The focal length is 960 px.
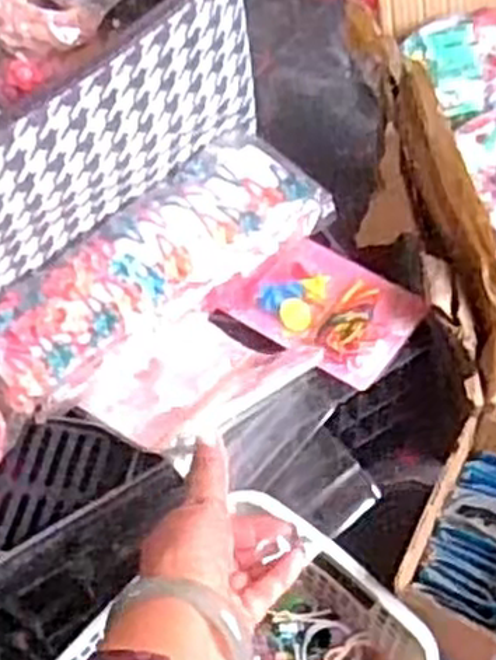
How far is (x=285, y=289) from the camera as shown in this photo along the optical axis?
62.9 centimetres

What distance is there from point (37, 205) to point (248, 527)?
22.1cm

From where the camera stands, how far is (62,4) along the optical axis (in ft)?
2.074

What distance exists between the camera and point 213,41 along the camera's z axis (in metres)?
0.565

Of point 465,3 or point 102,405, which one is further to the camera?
point 465,3

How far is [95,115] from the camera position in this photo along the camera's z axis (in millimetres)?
528

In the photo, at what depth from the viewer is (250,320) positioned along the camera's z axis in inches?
24.64

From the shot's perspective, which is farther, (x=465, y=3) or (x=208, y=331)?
(x=465, y=3)

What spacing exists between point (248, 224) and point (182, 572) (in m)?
0.228

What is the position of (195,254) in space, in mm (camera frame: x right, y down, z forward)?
(-32, -46, 589)

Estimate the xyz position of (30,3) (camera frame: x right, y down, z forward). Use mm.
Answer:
(-136, -204, 625)

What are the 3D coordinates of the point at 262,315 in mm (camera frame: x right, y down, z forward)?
(10, -9, 626)

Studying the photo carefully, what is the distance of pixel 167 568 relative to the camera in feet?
1.571

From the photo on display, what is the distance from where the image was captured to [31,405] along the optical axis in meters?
0.563

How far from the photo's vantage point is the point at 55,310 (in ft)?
1.900

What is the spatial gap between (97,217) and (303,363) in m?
0.165

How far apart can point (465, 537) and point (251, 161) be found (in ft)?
0.964

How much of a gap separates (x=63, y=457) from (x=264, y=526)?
13.5 centimetres

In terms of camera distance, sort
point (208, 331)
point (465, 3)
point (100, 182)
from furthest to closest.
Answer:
1. point (465, 3)
2. point (208, 331)
3. point (100, 182)

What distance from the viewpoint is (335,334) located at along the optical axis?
23.75 inches

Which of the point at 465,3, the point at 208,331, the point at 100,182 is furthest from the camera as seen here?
the point at 465,3

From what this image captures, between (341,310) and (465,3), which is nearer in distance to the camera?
(341,310)

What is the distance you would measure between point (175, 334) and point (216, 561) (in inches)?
7.32
